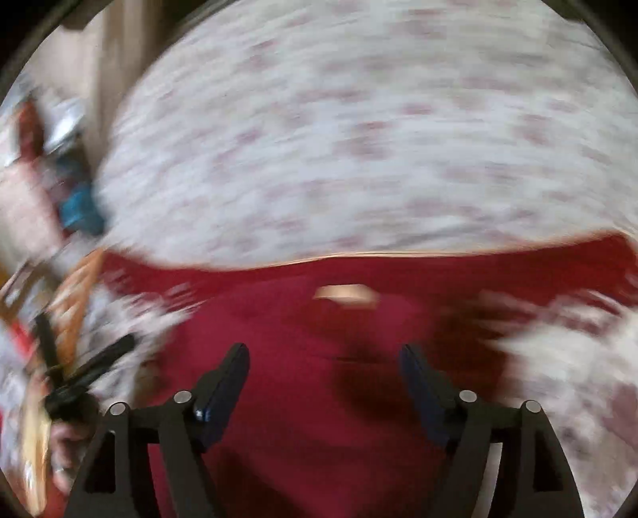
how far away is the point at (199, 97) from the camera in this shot 0.310 metres
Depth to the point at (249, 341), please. 0.247 metres
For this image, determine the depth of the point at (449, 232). 0.277 metres
